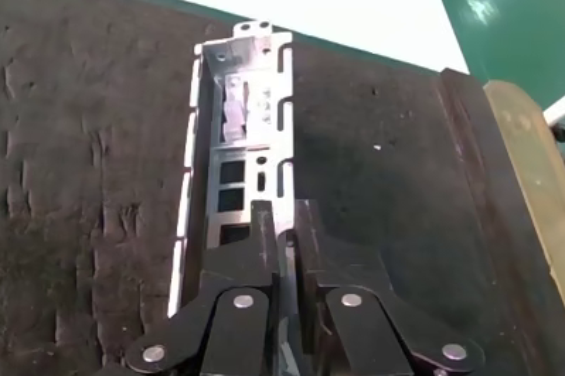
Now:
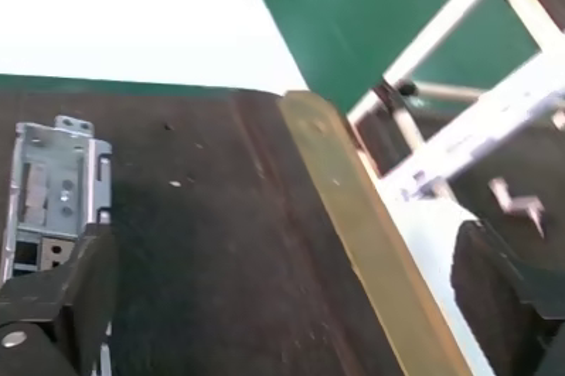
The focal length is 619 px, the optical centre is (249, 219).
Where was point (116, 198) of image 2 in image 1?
[321, 148]
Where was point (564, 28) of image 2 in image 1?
out of view
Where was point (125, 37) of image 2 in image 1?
[314, 13]
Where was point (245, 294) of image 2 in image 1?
[438, 273]
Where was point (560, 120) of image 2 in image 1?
out of view
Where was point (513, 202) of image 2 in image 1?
out of view
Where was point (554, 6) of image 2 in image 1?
out of view
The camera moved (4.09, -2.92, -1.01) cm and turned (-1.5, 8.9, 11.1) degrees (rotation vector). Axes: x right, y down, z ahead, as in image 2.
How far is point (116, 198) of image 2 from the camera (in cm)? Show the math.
In image 1: (321, 148)
Lens distortion: small
Corrected for the turn = (321, 148) rotated by (1.5, -8.9, -11.1) degrees = (209, 129)
Disparity in x = 209 − 116 = 93 px
Pixels from centre = 209 − 249 = -40 px
Depth = (focal length × move right − pixels from centre × move ahead) ÷ disparity = (619 × 4.09 − (-40) × (-1.01)) ÷ 93 = (2531.71 − 40.4) ÷ 93 = 2491.31 ÷ 93 = 26.8 cm
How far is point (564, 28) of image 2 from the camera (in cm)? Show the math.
In image 1: out of view, so can't triangulate
Depth by eye ≈ 91.5 cm
